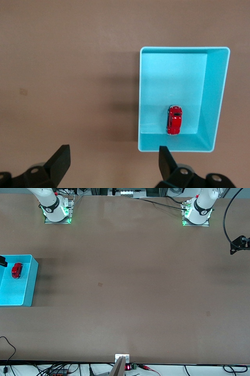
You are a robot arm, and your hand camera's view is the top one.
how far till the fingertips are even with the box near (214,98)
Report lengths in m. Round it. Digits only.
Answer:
0.30
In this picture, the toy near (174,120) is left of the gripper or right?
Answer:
right
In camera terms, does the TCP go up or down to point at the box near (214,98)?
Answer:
up
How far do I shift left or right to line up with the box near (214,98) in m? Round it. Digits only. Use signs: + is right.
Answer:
0.29
